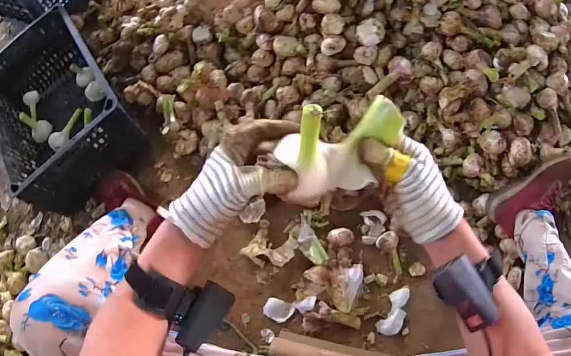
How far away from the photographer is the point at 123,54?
0.838 meters

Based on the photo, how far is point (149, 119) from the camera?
815 mm

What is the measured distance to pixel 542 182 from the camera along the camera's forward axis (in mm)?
568

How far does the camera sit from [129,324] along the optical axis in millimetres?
266

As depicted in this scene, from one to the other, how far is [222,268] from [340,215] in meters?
0.268

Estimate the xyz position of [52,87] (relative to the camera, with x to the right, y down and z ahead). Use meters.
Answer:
(-0.651, -0.270, 0.820)

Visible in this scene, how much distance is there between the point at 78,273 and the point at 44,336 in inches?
4.53

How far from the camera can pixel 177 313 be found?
0.302 m

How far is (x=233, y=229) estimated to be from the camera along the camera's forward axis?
0.736 m

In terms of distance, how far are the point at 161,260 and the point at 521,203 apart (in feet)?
2.117

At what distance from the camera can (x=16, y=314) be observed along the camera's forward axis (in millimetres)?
300

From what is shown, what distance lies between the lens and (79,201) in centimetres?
72.9

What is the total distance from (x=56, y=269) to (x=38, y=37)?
2.516 feet

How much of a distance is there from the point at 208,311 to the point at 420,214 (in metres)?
0.217

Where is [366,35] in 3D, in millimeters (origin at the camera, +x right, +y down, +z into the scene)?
(165, -294, 675)

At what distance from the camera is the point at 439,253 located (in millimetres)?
322

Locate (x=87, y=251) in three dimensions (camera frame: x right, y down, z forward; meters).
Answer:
(-0.292, 0.103, 0.455)
